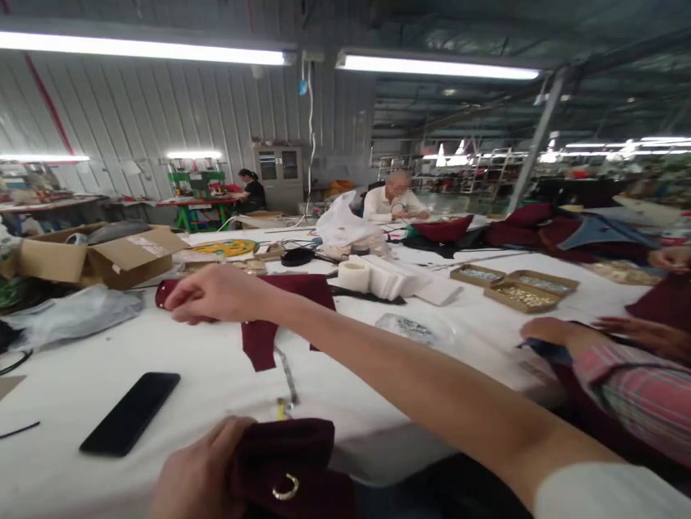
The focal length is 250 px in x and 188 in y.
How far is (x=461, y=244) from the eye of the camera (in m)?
1.463

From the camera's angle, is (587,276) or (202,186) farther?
(202,186)

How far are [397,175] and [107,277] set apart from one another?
6.307ft

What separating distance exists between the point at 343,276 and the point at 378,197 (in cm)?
152.6

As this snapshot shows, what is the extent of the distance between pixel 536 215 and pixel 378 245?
944 mm

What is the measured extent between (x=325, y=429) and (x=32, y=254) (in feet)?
3.738

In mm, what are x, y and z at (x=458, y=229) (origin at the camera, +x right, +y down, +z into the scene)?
(580, -211, 1461)

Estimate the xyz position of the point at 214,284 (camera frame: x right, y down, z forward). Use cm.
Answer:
(-15.0, 3.9, 27.1)

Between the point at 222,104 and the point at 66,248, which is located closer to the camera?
the point at 66,248

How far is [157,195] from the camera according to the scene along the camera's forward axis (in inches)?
171.54

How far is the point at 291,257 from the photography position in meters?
1.159

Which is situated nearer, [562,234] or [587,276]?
[587,276]

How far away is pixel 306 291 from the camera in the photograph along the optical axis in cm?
68.7

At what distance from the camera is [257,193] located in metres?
3.880

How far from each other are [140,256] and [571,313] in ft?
4.494

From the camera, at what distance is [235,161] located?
3.997m

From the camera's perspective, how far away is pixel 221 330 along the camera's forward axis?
63.7 centimetres

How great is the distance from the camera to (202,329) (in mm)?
636

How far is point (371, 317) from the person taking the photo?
746 millimetres

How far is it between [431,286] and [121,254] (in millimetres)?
1027

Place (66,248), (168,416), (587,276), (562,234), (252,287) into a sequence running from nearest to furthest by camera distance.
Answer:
(252,287), (168,416), (66,248), (587,276), (562,234)

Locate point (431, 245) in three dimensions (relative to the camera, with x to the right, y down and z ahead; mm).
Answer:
(435, -99, 1433)

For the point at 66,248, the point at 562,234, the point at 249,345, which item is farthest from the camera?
the point at 562,234
